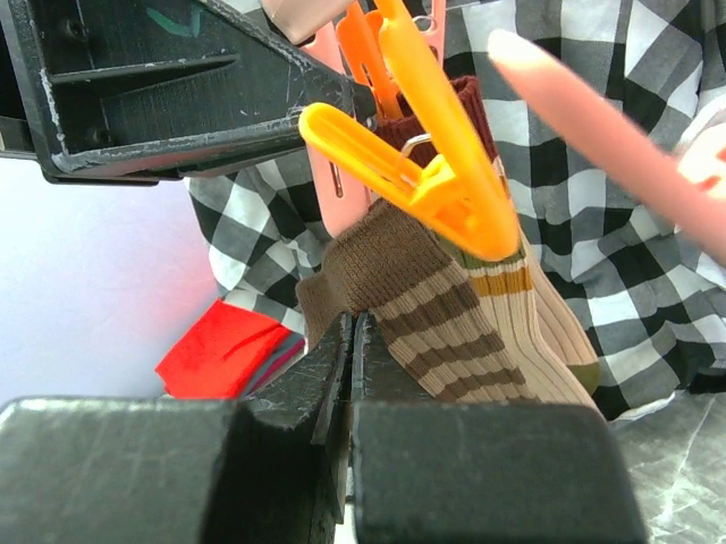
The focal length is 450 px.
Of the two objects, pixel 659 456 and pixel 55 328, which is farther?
pixel 55 328

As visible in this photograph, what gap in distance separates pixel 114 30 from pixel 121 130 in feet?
0.092

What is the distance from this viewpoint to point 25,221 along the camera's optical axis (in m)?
0.603

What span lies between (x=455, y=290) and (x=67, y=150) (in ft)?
0.388

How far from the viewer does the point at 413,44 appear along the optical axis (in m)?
0.083

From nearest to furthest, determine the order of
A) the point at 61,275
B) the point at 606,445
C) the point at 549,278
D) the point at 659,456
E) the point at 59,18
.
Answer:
the point at 606,445 < the point at 59,18 < the point at 659,456 < the point at 549,278 < the point at 61,275

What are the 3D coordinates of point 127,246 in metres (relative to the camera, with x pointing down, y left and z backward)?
(-0.036, 0.372, -0.676)

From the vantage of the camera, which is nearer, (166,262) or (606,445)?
(606,445)

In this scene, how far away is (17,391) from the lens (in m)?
0.665

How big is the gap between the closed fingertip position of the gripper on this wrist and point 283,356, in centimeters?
48.8

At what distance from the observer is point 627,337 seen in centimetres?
40.5

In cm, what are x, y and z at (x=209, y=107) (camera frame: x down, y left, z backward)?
(-4.7, 4.7, -12.7)

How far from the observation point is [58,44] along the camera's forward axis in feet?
0.393

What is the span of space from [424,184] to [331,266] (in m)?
0.054

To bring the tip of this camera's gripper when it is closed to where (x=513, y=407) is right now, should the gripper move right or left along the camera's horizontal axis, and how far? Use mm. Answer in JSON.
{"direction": "right", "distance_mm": 16}

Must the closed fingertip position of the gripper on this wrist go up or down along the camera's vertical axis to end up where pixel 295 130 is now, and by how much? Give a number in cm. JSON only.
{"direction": "up", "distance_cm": 5.8}

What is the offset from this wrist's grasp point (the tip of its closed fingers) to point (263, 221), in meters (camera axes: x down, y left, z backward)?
(-0.062, 0.092, -0.254)

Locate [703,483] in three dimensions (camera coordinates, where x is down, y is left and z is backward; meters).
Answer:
(0.147, -0.229, -0.304)

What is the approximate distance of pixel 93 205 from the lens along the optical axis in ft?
2.090

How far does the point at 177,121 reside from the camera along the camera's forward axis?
0.425ft

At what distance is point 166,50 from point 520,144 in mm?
317

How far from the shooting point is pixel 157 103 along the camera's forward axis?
12.9 centimetres

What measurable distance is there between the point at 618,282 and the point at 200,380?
53.4 centimetres

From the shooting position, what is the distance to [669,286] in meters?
0.417

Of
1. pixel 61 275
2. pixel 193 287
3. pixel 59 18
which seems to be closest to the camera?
pixel 59 18

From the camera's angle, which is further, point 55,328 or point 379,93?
point 55,328
